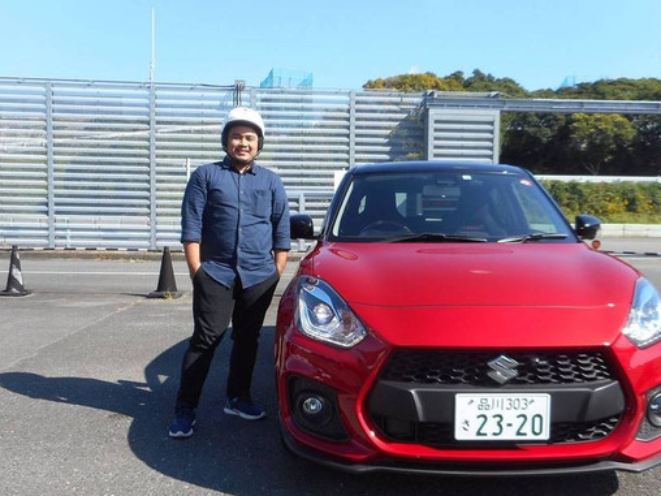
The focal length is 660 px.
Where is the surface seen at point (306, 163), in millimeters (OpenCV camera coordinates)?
(-570, -2017, 15899)

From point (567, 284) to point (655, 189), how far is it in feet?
121

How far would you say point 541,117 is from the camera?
4896cm

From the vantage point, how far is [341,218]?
411 cm

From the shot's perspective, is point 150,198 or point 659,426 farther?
point 150,198

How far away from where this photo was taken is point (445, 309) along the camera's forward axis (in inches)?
108

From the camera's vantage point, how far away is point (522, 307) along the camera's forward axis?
272 cm

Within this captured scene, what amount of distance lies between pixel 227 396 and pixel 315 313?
162 cm

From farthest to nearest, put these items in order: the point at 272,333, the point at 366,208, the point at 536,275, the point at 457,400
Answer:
the point at 272,333 → the point at 366,208 → the point at 536,275 → the point at 457,400

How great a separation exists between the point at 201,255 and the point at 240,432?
1035mm

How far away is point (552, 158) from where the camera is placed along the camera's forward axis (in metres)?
50.1

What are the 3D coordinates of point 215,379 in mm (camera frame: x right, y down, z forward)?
(-859, 983, 4982)

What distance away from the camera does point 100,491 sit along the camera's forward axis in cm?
301

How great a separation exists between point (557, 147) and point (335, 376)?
50.3 meters

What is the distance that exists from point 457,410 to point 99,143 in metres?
14.9

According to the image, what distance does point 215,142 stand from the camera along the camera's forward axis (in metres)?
16.0

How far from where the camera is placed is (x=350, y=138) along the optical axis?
15.8m

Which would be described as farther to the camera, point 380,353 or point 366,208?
point 366,208

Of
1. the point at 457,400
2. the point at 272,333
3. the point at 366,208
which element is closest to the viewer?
the point at 457,400

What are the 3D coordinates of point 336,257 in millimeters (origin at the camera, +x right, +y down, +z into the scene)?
(31, 47, 3429)

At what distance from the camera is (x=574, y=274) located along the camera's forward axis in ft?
9.98

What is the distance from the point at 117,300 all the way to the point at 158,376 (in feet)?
13.1
